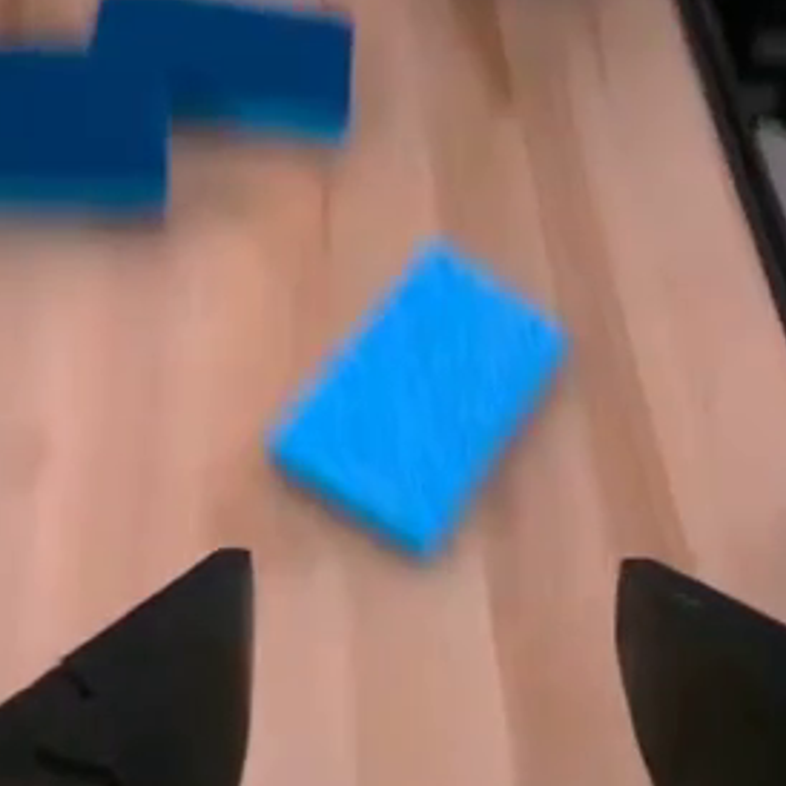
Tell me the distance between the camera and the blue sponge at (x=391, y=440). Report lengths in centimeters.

29.6 cm

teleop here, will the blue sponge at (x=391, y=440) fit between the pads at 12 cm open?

yes

